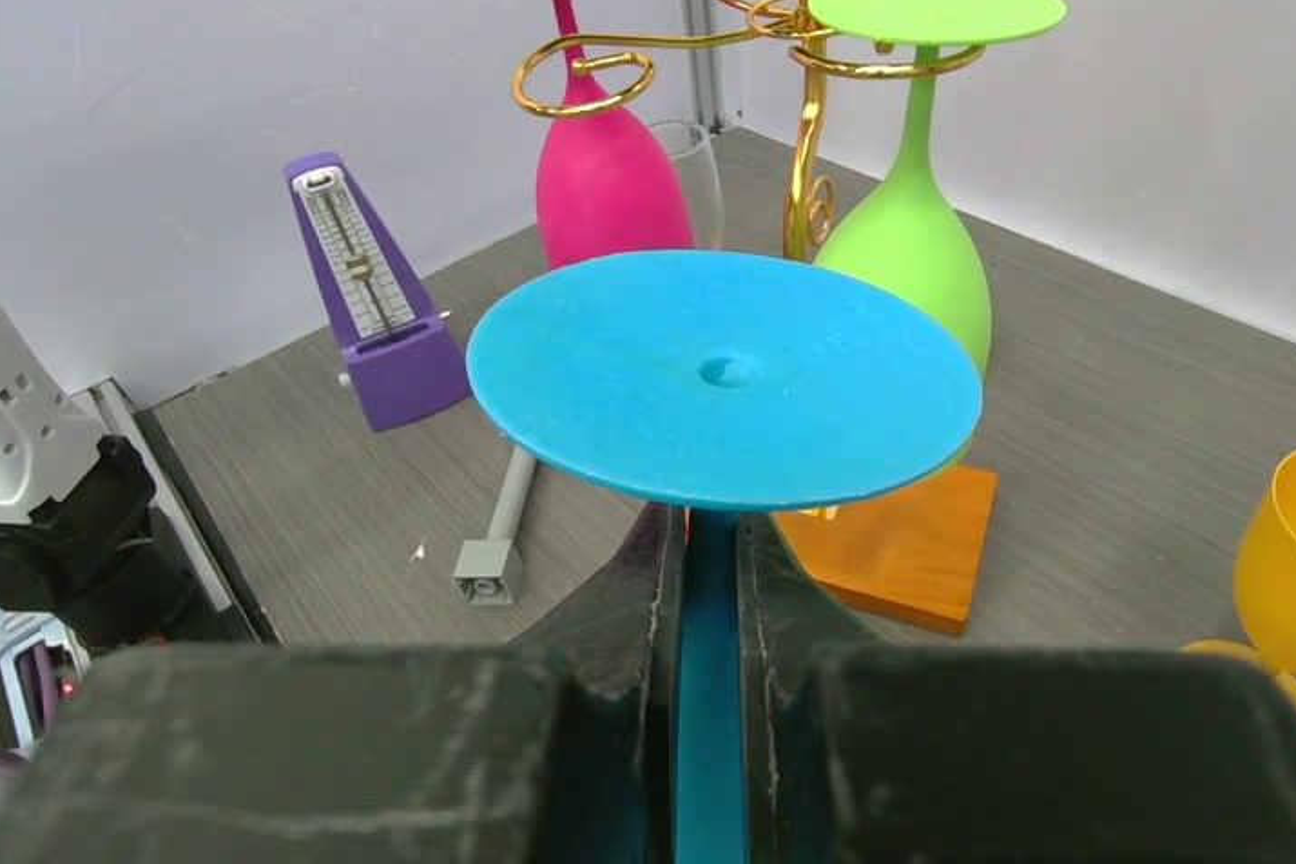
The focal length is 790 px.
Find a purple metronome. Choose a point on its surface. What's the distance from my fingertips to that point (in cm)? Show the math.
Where the fingertips would meet: pixel (713, 520), depth ≈ 14.9 cm
Purple metronome: pixel (401, 355), depth ≈ 60.8 cm
Forward = object depth - fingertip depth = 60.8 - 14.9 = 45.9 cm
Right of the fingertips ≈ -25.2 cm
Down from the fingertips ≈ -7.6 cm
Distance = √(forward² + right² + down²) = √(45.9² + (-25.2)² + (-7.6)²) = 52.9 cm
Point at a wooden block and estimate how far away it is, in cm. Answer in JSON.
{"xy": [892, 556], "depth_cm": 48.5}
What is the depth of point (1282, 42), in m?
0.55
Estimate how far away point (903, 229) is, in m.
0.27
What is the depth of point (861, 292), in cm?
13.7
